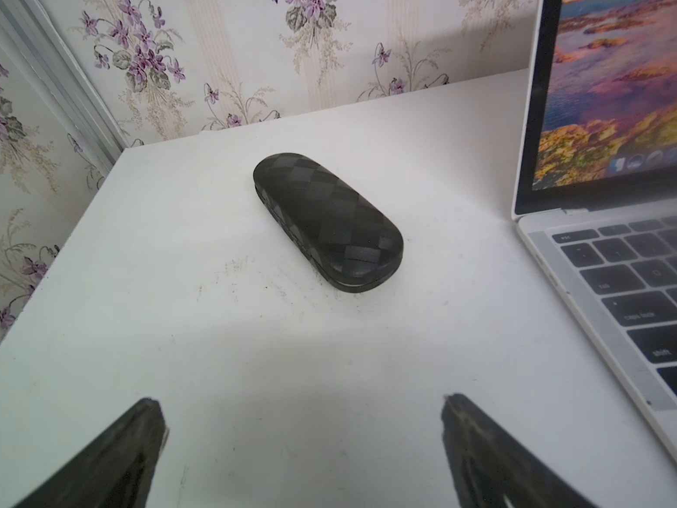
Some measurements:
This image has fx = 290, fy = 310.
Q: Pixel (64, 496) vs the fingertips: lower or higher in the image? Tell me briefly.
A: In the image, pixel (64, 496) appears lower than the fingertips.
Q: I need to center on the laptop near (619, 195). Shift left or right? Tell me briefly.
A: Going by the photo, right.
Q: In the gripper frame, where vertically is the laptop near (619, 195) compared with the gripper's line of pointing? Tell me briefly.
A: Jog 2.4 centimeters up.
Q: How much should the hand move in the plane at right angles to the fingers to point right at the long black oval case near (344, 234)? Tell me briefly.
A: 2.8 centimeters right and 0.2 centimeters up, roughly.
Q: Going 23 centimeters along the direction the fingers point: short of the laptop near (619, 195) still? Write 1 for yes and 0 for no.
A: 0
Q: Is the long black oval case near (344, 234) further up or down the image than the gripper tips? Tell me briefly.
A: In the image, the long black oval case near (344, 234) appears further up.
